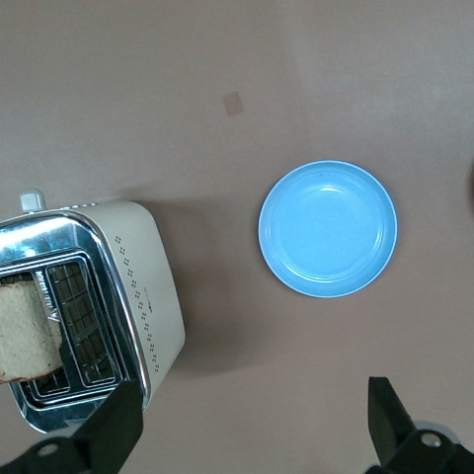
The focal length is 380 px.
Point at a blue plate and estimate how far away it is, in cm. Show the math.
Location: (328, 221)
Edges: (259, 229), (396, 229)
Size in pixels = 396 - 259 = 137 px
Actual size ~ 19.9 cm
Distance from the camera = focal length * actual size / size in pixels = 380 * 19.9 / 137 = 55.2 cm
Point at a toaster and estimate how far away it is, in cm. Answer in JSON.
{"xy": [95, 261], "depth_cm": 39.6}
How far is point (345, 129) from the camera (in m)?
0.551
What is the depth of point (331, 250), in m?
0.569
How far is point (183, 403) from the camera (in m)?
0.621
